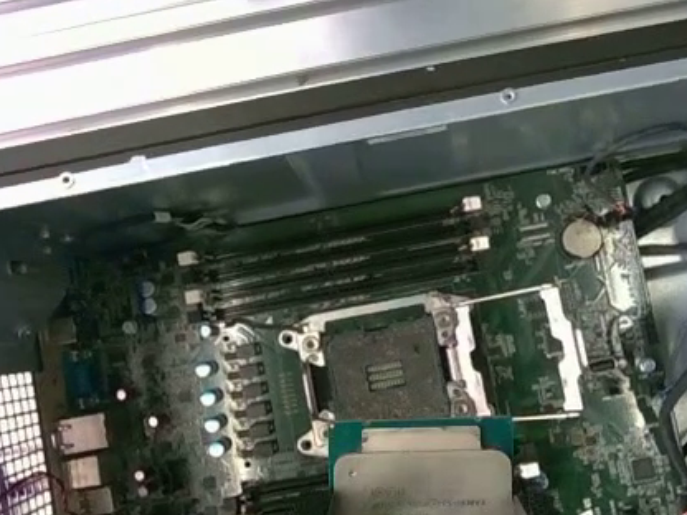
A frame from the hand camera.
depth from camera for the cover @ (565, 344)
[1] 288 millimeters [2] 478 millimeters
1
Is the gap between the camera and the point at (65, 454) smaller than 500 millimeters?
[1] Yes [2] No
1
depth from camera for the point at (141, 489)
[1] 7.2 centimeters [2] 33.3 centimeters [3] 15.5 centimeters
2
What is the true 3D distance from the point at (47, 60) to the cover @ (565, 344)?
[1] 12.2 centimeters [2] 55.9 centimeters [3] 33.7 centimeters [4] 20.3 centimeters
3
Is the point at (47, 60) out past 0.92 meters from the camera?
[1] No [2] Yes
1
